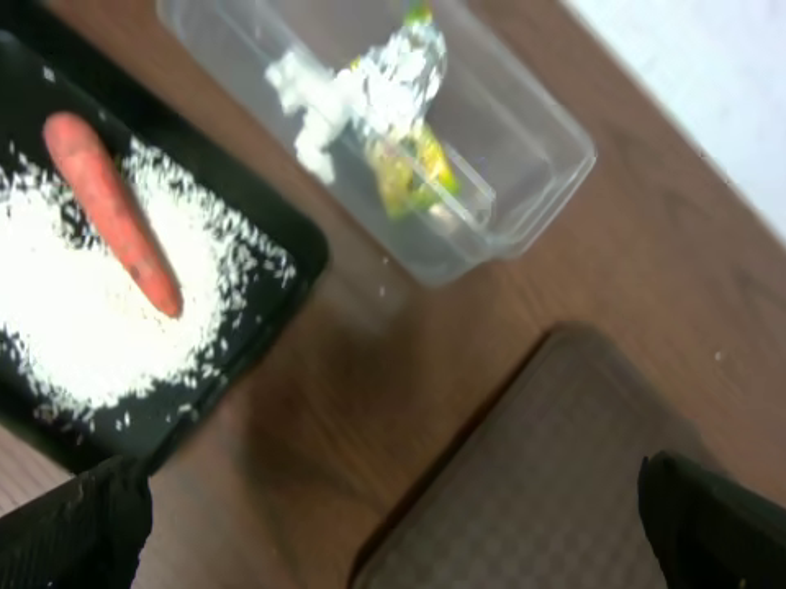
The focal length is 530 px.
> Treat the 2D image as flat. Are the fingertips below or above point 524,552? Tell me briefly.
The fingertips appear above point 524,552 in the 2D image.
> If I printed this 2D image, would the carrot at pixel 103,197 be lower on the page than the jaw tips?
No.
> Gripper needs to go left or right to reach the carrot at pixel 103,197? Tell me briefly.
The carrot at pixel 103,197 lies to the gripper's left.
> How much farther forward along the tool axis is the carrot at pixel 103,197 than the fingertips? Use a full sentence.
The forward distance from the fingertips along the approach axis to the carrot at pixel 103,197 is 22.3 centimeters.
